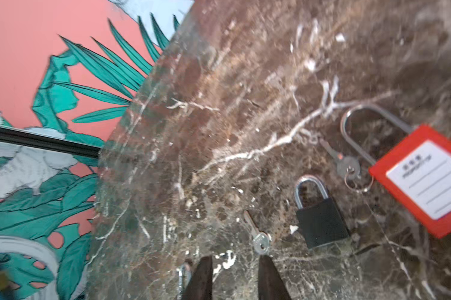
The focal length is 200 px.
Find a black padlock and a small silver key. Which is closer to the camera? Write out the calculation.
Black padlock: at (322, 227), depth ≈ 15.0 cm
Small silver key: at (260, 242), depth ≈ 19.5 cm
Depths: 15.0 < 19.5
Closer to the camera: black padlock
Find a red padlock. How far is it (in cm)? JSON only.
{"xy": [443, 183], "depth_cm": 10.5}
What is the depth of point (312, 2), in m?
0.210
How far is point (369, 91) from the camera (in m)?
0.156
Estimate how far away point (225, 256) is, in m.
0.223
